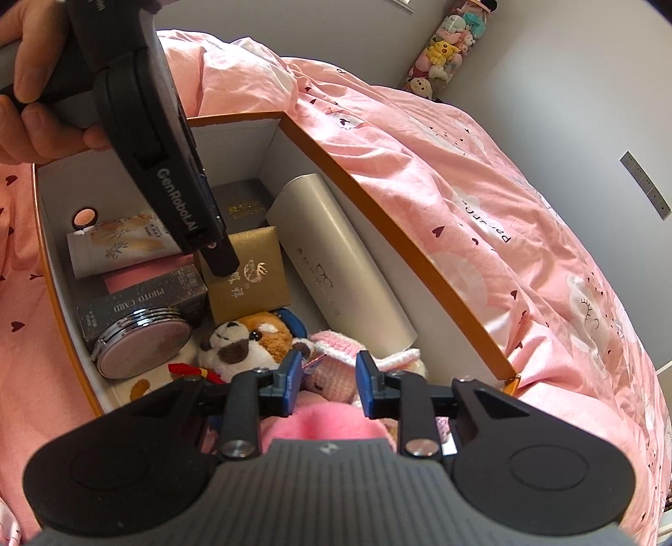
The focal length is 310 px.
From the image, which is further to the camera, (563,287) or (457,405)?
(563,287)

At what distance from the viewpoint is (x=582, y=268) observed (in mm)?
540

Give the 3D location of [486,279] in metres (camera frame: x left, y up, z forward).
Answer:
(-0.171, 0.005, 0.317)

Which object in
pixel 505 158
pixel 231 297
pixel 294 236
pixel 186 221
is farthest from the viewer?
pixel 505 158

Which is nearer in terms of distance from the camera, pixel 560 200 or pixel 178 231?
pixel 178 231

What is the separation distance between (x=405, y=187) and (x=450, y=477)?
1.170 feet

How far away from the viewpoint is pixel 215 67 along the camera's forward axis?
1.034ft

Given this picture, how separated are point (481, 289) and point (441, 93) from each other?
81.92 inches

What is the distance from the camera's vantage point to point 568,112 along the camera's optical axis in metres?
1.229

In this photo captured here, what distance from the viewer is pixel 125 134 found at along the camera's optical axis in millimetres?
72

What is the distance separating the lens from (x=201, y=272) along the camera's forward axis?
0.195 m

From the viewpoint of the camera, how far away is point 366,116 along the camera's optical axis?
55.0 cm

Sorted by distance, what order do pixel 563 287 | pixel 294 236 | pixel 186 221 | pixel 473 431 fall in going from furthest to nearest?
pixel 563 287 → pixel 294 236 → pixel 186 221 → pixel 473 431

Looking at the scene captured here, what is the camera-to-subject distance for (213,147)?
0.232 m

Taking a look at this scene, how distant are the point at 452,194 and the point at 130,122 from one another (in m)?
0.551

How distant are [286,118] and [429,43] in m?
2.064

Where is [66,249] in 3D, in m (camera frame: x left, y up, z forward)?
(0.208, 0.028, 0.184)

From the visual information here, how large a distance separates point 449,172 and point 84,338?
0.634 meters

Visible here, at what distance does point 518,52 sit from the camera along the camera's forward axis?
1.290 m

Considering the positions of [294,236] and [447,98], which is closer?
[294,236]

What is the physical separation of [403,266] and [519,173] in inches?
43.55

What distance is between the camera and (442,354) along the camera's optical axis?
22.9 cm

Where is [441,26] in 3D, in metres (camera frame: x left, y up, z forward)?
(-0.715, 1.655, 1.428)
